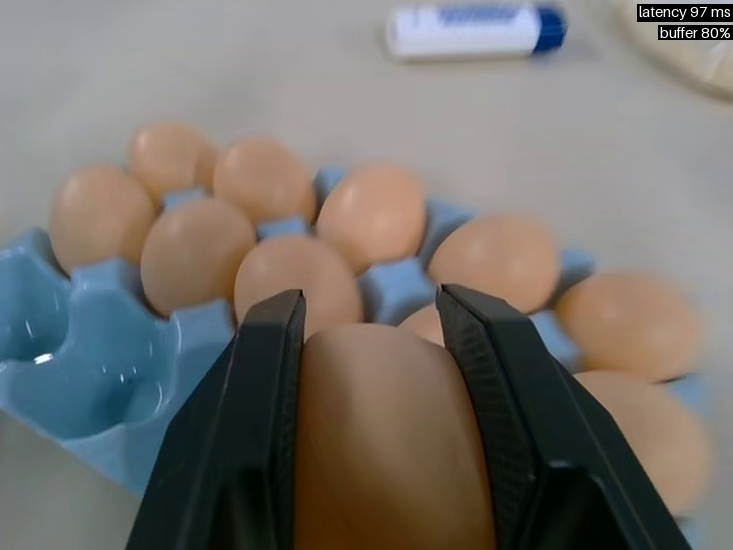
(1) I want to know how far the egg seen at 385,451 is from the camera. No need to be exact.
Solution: roughly 7 centimeters
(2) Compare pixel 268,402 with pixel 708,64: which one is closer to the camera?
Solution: pixel 268,402
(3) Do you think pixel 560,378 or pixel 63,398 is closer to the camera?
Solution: pixel 560,378
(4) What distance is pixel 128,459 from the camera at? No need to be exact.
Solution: roughly 14 centimeters
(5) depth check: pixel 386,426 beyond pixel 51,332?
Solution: no
